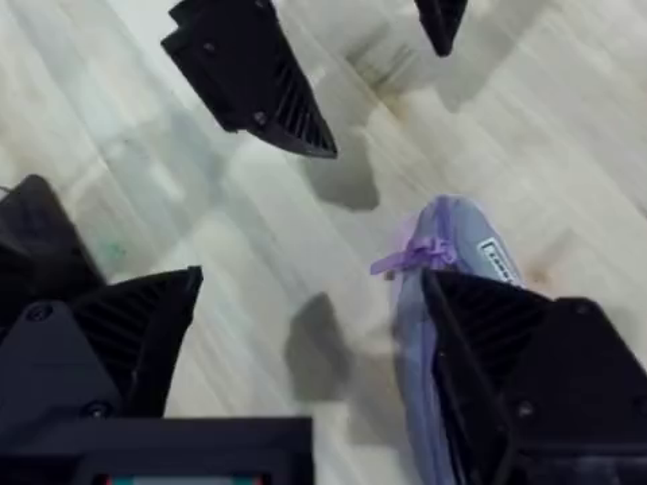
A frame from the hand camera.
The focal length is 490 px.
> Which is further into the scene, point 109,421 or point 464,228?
It would be point 464,228.
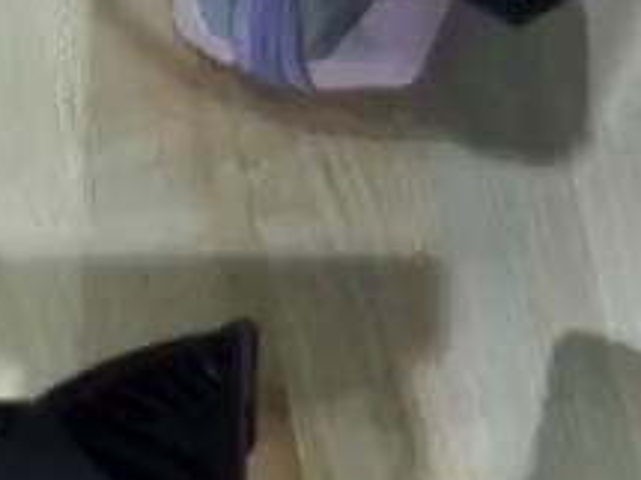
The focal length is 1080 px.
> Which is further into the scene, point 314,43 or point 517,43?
It would be point 517,43.
